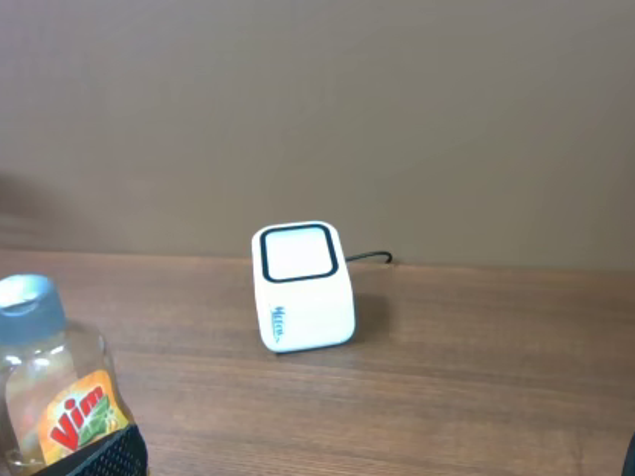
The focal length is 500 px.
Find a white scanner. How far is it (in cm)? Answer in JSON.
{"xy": [302, 284], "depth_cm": 46.8}
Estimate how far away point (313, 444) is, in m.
0.367
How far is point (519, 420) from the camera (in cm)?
38.3
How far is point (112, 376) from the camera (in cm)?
27.9
